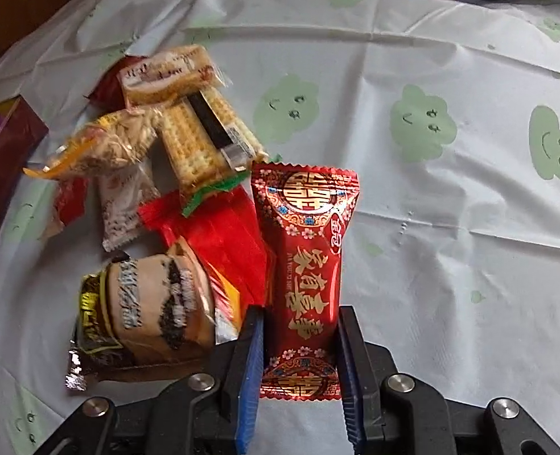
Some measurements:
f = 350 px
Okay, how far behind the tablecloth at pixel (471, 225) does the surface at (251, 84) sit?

About 3.1 inches.

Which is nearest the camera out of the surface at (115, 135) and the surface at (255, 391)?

I'd say the surface at (255, 391).

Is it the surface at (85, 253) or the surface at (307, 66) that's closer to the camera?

Looks like the surface at (85, 253).

